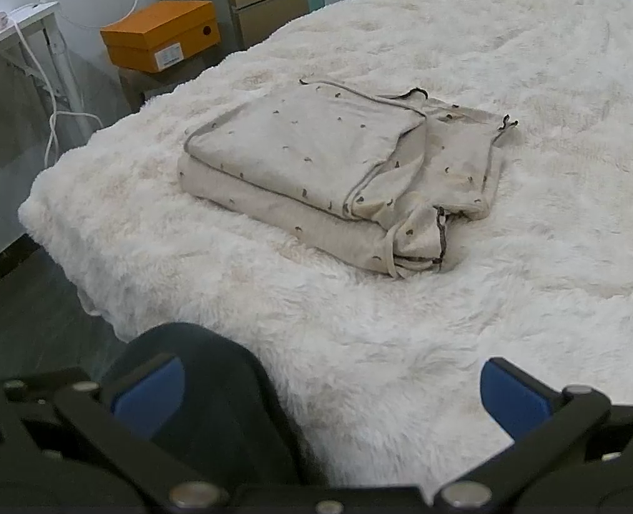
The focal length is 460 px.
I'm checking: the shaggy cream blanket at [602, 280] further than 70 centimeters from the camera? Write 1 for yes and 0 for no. 0
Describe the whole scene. A bed with a fluffy, off-white cover fills most of the view, and a neatly folded beige cloth with a small dark pattern rests on it. Behind the bed are an orange box and, to the left, a white table or stand with a white cable hanging down. At the bottom are two black gripper jaws with blue pads, and what looks like a person's knee in dark fabric.
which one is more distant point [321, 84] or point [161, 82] Point [161, 82]
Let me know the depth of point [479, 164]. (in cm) Approx. 47.4 centimeters
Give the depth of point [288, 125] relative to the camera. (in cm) Approx. 51.1 centimeters
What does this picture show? A folded beige cloth with small dark marks lies on a fluffy white bed cover, with the gripper's blue-padded jaws in the foreground.
